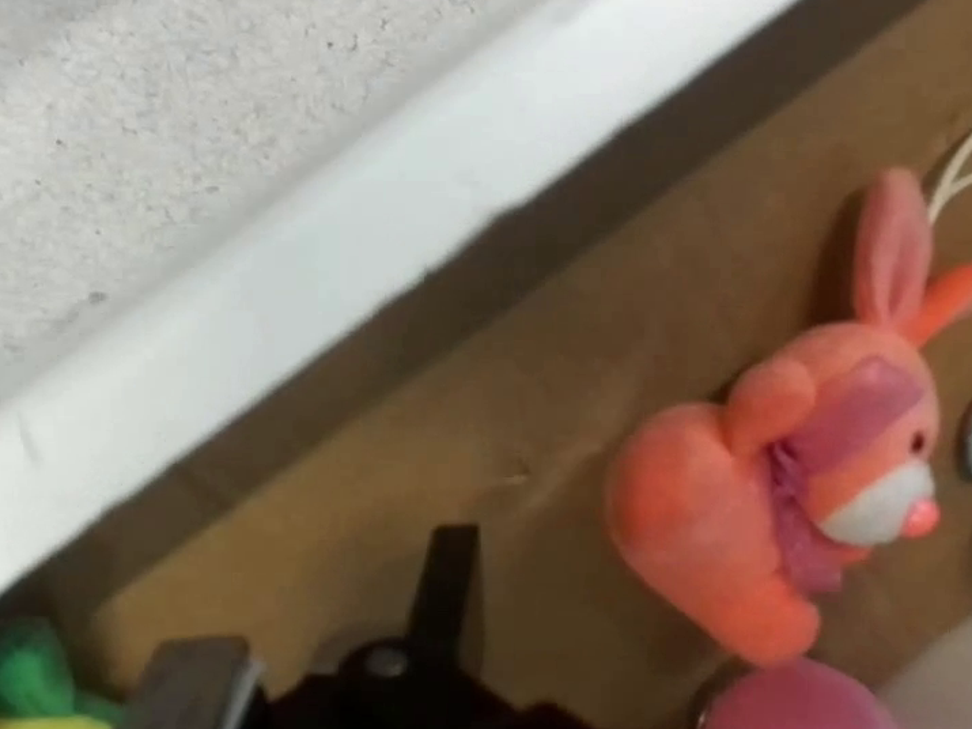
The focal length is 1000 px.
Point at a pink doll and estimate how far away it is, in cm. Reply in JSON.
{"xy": [772, 482], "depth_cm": 16.5}
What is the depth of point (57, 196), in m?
0.59
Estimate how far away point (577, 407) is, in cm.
17.3
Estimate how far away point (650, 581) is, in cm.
17.3
